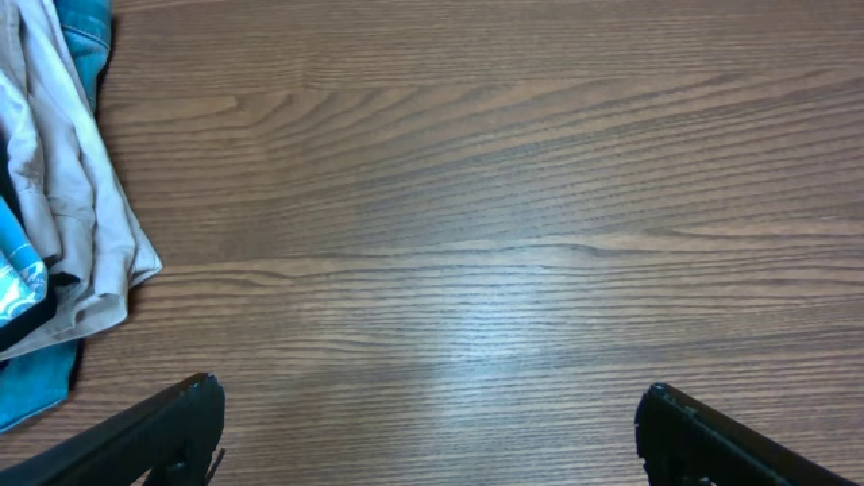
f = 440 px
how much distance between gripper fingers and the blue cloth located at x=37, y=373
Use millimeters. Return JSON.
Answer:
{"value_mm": 253}
